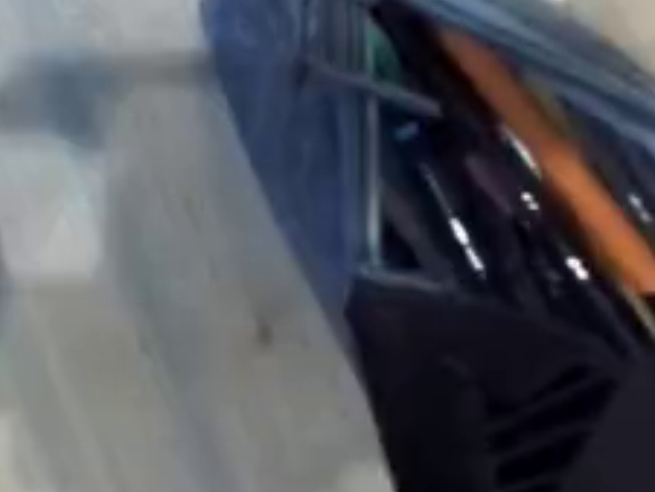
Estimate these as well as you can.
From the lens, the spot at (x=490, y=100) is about 30.4 cm away.
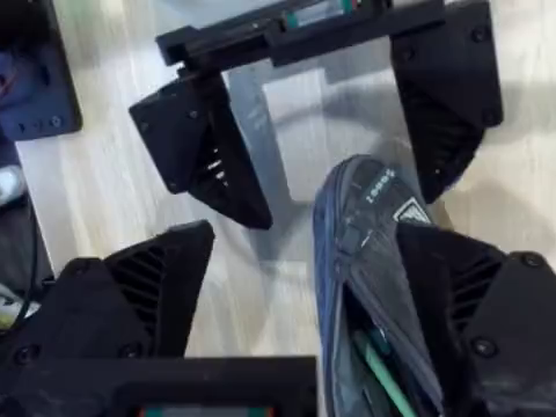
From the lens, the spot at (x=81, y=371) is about 11.1 cm away.
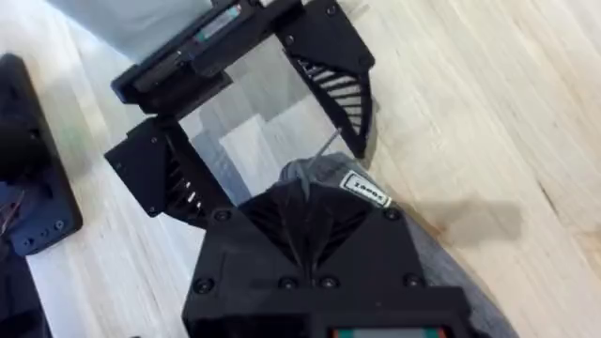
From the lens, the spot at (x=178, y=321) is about 30.6 cm away.
